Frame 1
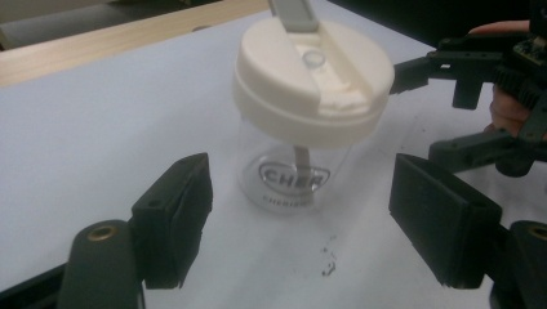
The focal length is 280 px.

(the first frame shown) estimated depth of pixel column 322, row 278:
18.0 centimetres.
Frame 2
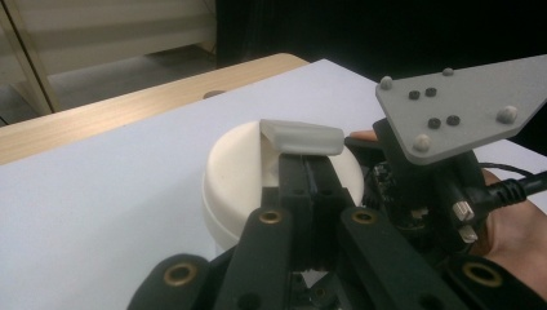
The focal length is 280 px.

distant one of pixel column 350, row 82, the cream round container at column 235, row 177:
Pixel column 350, row 82.
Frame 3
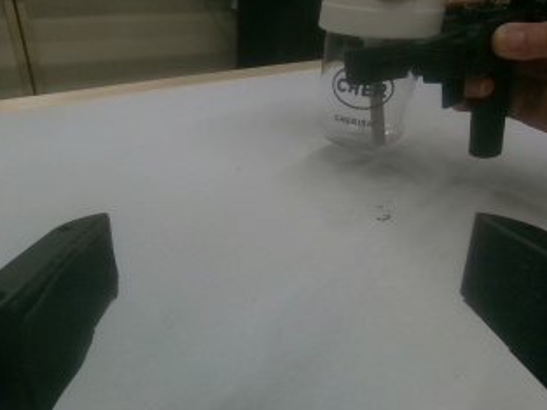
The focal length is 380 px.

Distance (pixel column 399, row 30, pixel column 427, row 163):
14.0 centimetres.
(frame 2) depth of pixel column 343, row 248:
7.3 centimetres.
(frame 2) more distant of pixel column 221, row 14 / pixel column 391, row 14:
Pixel column 221, row 14.
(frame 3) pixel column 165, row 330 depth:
16.7 centimetres.
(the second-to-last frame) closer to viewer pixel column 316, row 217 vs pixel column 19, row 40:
Pixel column 316, row 217.
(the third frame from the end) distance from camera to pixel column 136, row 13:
177.3 centimetres.
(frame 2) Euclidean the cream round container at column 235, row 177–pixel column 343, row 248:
6.8 centimetres.
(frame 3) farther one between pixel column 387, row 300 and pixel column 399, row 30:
Pixel column 399, row 30.
